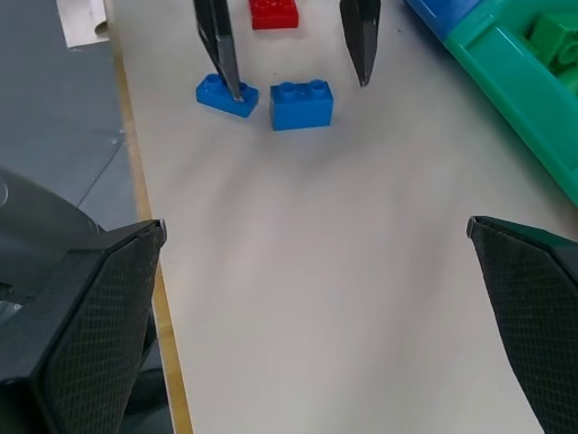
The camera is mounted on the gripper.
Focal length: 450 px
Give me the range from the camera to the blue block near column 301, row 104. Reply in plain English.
23.3 cm from the camera.
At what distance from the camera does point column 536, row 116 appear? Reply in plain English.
Estimated at 21.5 cm.
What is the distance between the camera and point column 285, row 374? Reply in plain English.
That's 17.2 cm.
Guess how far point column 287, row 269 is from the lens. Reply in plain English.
Depth: 19.6 cm.
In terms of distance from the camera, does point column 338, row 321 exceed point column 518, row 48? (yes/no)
No.
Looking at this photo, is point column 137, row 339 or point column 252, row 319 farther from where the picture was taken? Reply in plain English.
Farther: point column 252, row 319
